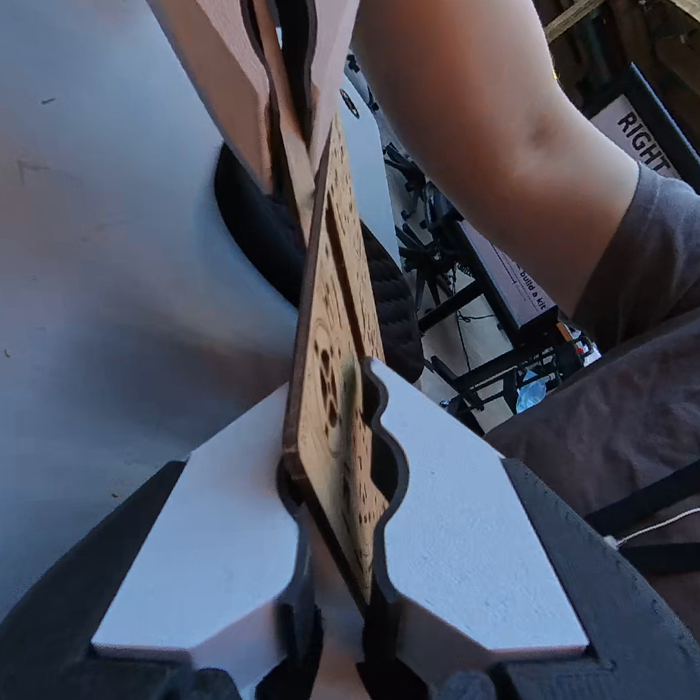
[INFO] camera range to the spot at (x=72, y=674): 57 millimetres
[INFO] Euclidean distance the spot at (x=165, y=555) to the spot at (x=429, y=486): 45 millimetres
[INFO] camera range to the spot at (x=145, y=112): 251 millimetres
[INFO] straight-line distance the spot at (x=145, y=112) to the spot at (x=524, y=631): 267 millimetres
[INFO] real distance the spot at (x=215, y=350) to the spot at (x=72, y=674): 157 millimetres
